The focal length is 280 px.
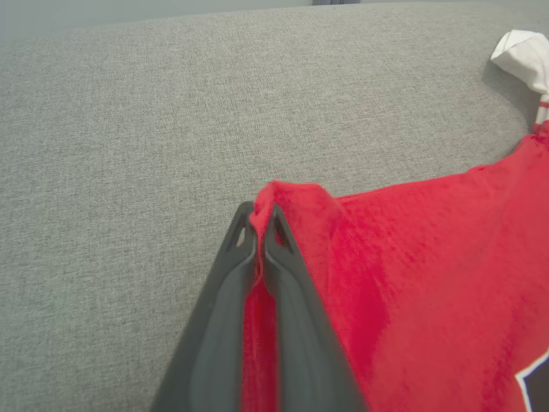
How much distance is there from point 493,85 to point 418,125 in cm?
8.8

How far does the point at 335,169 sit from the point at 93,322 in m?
0.148

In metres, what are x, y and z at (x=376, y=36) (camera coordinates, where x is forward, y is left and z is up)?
(0.241, -0.089, 0.148)

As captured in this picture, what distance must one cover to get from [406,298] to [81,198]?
0.174 m

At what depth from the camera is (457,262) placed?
14.3cm

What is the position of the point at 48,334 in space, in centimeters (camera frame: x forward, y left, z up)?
(11.6, 10.2, -5.9)

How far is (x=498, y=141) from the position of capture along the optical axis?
7.51 inches

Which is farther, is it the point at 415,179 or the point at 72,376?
the point at 415,179

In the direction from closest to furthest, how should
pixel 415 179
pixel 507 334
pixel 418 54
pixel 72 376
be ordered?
1. pixel 72 376
2. pixel 507 334
3. pixel 415 179
4. pixel 418 54

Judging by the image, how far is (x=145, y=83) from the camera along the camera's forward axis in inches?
7.37

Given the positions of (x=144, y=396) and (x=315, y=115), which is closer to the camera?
(x=144, y=396)

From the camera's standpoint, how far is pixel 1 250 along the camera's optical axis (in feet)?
0.421

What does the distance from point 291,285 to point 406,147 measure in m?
0.146

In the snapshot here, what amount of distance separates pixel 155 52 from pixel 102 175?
11.8cm

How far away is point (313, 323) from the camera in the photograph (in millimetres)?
64

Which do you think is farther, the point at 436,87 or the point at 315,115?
the point at 436,87

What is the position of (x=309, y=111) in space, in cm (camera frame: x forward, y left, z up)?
(18.6, -2.3, 6.3)

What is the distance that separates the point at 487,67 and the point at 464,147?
10.2cm

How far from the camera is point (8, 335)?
0.373 feet

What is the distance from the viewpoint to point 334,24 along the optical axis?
0.247m

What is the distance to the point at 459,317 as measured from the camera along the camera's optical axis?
0.134m

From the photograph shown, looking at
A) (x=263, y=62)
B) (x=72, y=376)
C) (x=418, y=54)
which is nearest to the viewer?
(x=72, y=376)

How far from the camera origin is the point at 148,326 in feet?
0.401
